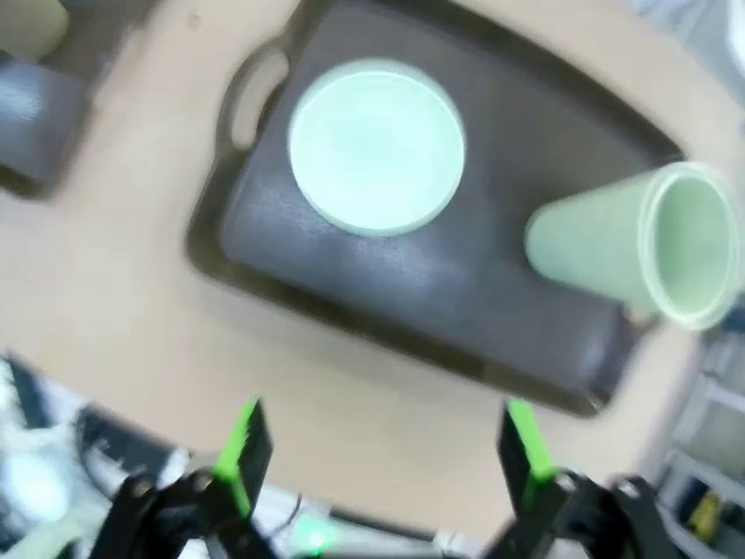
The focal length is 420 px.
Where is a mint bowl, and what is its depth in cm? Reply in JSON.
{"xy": [374, 144], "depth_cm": 28.6}
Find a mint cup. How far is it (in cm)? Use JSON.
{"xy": [629, 250], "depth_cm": 18.7}
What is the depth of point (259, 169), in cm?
30.9
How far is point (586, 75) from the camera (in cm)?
30.3
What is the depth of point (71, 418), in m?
0.455
